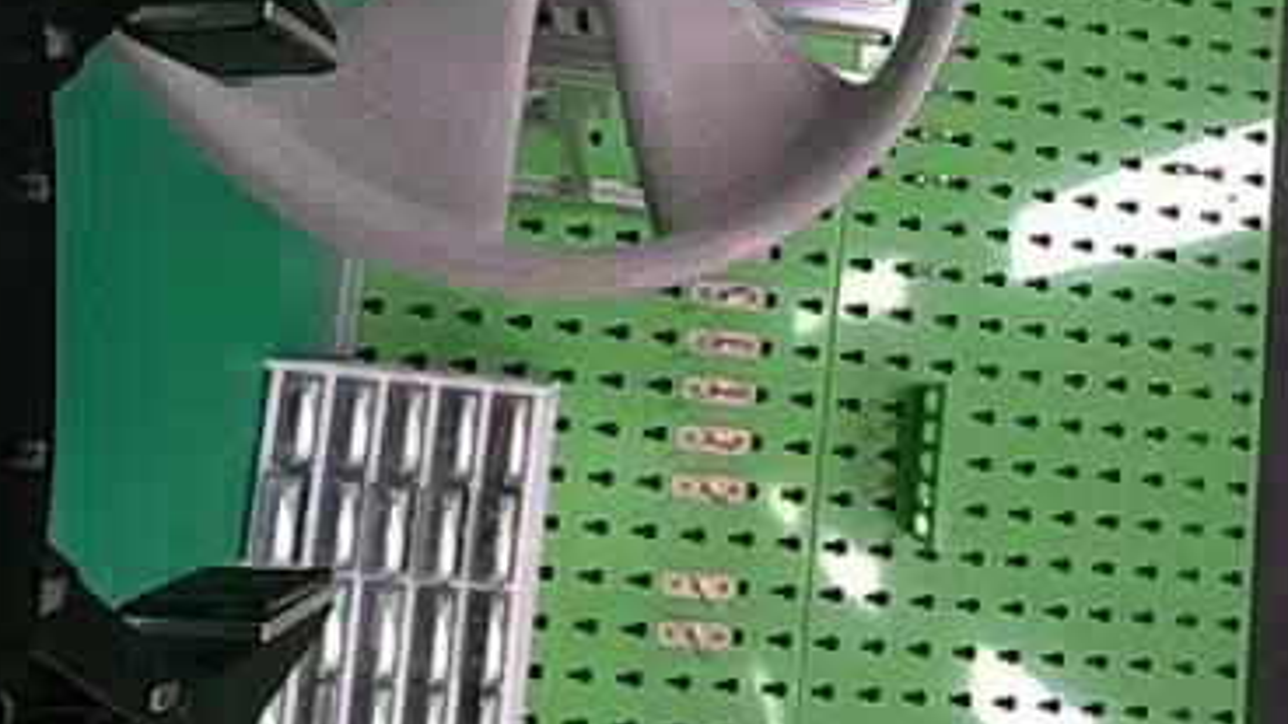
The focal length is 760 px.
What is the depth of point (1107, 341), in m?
0.833
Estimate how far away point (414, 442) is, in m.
0.615
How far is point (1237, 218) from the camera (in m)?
0.856
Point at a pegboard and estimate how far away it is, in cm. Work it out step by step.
Position in the image: (1034, 271)
Edges: (365, 314), (1261, 314)
Apparent size = 1261 − 365 = 896 px
Real size ≈ 98.3 cm
Depth = focal length × real size / apparent size = 760 × 98.3 / 896 = 83.4 cm
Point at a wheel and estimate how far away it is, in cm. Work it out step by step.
Position in the image: (369, 148)
Edges: (166, 96), (922, 96)
Apparent size = 922 − 166 = 756 px
Real size ≈ 22.6 cm
Depth = focal length × real size / apparent size = 760 × 22.6 / 756 = 22.7 cm
